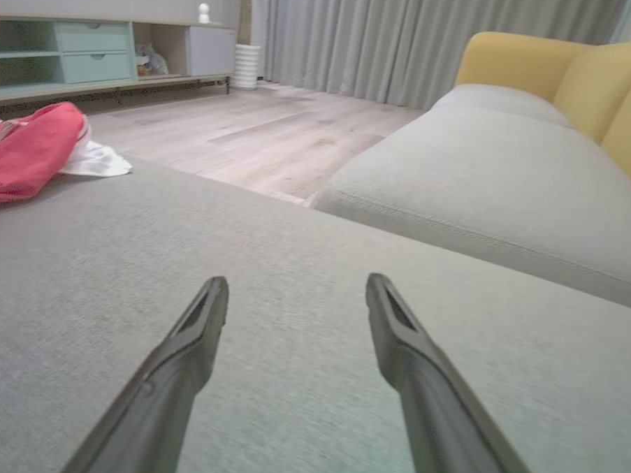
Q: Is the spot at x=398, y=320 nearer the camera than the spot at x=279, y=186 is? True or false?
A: True
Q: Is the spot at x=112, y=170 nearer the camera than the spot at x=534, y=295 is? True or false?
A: False
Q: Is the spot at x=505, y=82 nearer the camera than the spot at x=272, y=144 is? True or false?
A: False
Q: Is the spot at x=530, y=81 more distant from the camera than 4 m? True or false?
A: False
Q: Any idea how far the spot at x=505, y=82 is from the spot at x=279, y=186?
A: Somewhere around 1.85 m.
